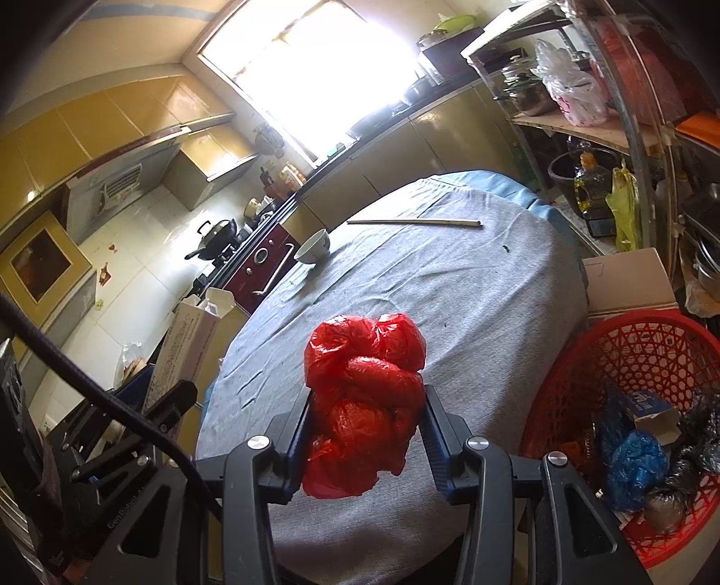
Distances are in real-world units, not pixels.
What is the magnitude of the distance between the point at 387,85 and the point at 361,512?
2328 millimetres

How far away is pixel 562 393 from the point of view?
0.21m

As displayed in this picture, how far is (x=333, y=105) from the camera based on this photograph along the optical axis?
5.458 ft

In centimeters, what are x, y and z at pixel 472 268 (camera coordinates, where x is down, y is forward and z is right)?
(-5.9, 31.1, 12.9)

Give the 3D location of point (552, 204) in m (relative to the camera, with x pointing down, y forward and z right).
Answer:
(-0.453, 0.854, 0.754)

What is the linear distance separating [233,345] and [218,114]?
189.6cm

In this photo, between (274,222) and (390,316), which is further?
(274,222)

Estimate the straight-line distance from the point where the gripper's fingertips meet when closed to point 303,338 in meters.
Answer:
0.38

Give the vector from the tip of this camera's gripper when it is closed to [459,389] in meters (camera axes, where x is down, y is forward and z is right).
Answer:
(0.024, 0.090, 0.079)

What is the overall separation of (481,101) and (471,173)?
1.09 metres

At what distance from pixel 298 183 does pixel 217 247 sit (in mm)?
952

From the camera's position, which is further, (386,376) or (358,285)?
(358,285)

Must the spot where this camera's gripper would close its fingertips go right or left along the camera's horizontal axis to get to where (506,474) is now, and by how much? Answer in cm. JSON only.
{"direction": "right", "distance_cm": 3.7}

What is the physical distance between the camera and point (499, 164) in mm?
1271

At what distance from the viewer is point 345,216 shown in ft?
5.50

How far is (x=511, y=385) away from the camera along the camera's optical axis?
0.19m

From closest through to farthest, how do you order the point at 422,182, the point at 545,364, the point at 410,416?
the point at 410,416 → the point at 545,364 → the point at 422,182

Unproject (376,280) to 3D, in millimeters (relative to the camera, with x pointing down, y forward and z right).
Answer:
(-62, 451, 19)

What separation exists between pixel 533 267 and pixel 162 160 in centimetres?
183.2

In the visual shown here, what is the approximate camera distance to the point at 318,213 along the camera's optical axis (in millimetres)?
1691

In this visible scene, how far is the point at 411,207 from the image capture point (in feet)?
1.89

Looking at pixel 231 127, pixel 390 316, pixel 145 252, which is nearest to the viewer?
pixel 390 316

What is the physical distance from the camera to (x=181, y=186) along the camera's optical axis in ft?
4.55

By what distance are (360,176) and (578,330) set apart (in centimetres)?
155.4

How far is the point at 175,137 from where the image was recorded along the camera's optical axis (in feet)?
3.32

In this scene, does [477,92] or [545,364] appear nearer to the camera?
[545,364]

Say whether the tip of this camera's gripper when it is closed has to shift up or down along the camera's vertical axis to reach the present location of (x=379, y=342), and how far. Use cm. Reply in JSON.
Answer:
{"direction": "up", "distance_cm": 2.7}
